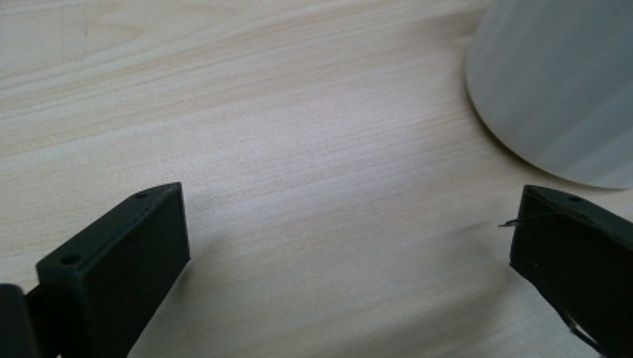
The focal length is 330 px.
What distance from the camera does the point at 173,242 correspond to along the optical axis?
0.257 ft

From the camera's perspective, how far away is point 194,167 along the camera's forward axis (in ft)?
0.381

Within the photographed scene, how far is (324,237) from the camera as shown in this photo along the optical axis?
0.106 metres

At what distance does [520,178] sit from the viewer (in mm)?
114

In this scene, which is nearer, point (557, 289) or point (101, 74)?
point (557, 289)

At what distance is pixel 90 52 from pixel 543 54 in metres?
0.165

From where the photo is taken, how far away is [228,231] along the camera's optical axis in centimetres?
10.7

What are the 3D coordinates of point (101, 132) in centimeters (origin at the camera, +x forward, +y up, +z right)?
(12.2, 1.7, -7.9)

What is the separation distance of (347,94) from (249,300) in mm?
82

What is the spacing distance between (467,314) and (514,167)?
0.054 m

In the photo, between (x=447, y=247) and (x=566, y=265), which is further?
(x=447, y=247)

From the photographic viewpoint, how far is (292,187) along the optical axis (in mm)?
113

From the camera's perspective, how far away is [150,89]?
13.0 cm

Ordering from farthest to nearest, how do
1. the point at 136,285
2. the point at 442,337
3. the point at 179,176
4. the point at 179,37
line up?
the point at 179,37, the point at 179,176, the point at 442,337, the point at 136,285

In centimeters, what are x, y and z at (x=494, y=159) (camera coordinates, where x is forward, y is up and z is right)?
(11.7, 0.7, 6.4)

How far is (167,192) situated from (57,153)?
72mm

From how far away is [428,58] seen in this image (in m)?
0.138

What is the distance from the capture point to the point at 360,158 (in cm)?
11.8

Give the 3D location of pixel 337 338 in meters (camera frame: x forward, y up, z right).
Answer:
(0.094, -0.045, 0.006)

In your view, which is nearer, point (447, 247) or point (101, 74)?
point (447, 247)

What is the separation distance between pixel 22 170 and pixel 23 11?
0.275 ft

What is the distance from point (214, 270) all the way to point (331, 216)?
1.56 inches

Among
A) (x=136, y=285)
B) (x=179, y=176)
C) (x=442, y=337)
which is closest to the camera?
(x=136, y=285)
